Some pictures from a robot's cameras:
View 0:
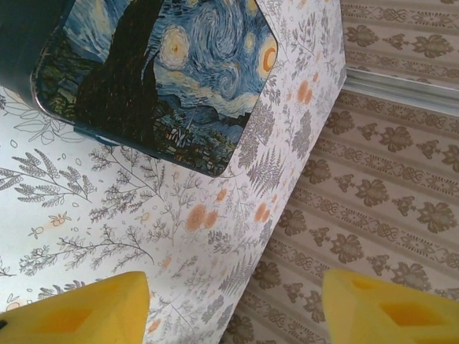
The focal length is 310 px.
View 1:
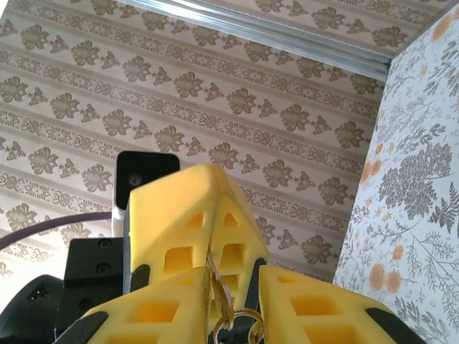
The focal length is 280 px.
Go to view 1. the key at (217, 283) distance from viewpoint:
9.7 centimeters
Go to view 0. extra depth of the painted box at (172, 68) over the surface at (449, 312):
11.1 centimeters
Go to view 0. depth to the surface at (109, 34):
13.7 centimeters
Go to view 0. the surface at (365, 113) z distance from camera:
76.2 centimeters
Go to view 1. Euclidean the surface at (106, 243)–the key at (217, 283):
7.8 centimeters
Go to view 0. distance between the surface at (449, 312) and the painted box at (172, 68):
16.3 centimeters
